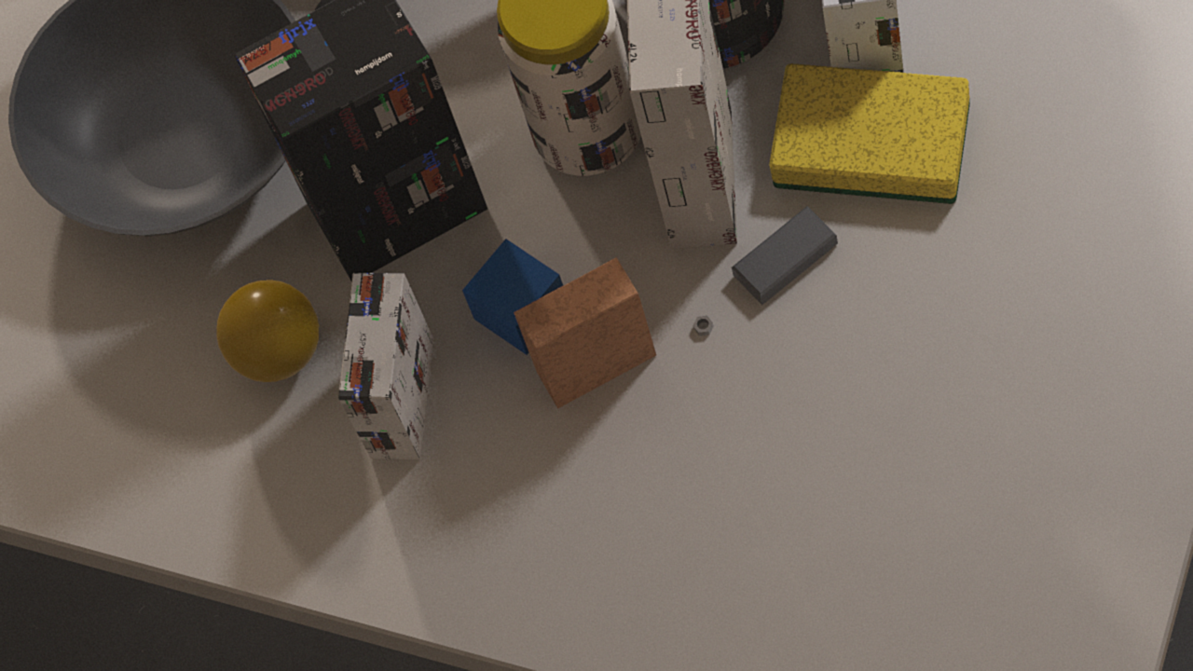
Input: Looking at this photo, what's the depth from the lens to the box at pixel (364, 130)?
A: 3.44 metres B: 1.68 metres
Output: B: 1.68 metres
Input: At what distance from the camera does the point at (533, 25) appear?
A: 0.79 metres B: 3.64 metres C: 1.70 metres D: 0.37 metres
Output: C: 1.70 metres
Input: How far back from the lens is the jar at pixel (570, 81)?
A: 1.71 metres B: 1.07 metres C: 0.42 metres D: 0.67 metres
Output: A: 1.71 metres
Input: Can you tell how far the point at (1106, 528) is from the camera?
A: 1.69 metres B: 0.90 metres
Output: A: 1.69 metres
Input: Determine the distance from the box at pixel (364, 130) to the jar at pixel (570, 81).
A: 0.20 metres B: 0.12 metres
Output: B: 0.12 metres
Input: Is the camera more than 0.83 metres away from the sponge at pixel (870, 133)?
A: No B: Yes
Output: B: Yes
